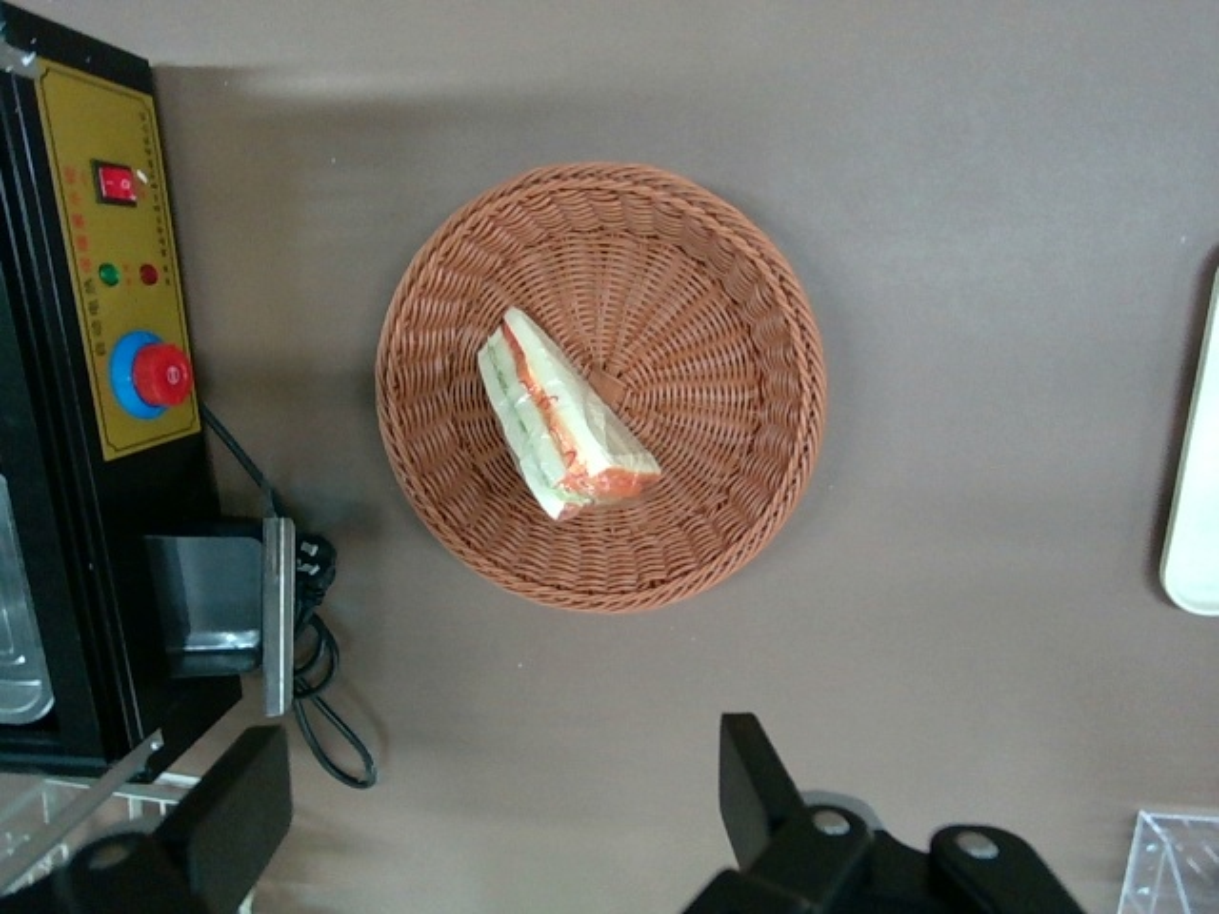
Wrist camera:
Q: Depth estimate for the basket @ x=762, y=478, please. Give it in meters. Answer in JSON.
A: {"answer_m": 0.50}
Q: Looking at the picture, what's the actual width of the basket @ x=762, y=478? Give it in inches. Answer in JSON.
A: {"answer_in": 11}
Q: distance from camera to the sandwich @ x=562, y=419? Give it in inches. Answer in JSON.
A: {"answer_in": 17}
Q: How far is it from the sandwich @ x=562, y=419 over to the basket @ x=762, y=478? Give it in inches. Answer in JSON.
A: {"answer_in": 6}
